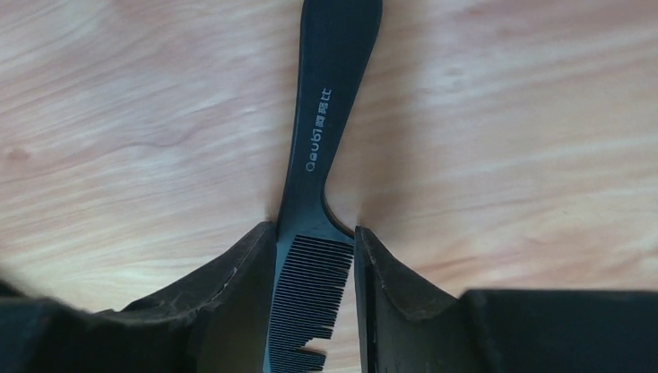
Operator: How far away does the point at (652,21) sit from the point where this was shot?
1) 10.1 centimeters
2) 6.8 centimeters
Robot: 1)
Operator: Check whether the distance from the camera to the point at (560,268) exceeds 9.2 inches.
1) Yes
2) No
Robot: 2)
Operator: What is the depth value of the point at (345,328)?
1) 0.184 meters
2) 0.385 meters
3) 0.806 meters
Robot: 1)
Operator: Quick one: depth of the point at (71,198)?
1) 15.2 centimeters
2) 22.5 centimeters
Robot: 1)
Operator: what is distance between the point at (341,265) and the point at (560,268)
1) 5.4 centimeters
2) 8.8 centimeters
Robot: 2)
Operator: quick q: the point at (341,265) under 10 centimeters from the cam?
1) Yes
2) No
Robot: 2)
